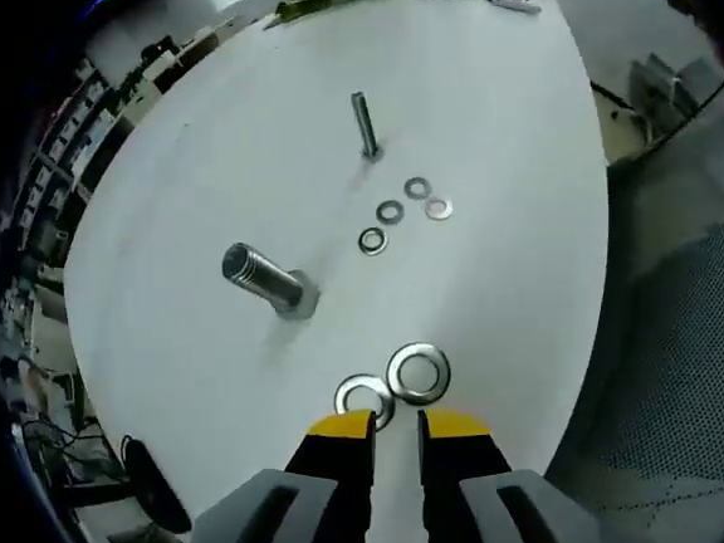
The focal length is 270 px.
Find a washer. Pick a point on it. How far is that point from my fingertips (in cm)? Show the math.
Where the fingertips would meet: at (387, 395), depth ≈ 12.4 cm
Washer: at (419, 350), depth ≈ 15.4 cm
Forward = object depth - fingertip depth = 15.4 - 12.4 = 3.0 cm
Right of the fingertips ≈ 1.8 cm
Down from the fingertips ≈ -1.7 cm
Total distance = √(forward² + right² + down²) = √(3.0² + 1.8² + (-1.7)²) = 3.9 cm
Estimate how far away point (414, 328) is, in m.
0.158
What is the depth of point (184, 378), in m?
0.168
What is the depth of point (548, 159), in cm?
17.9
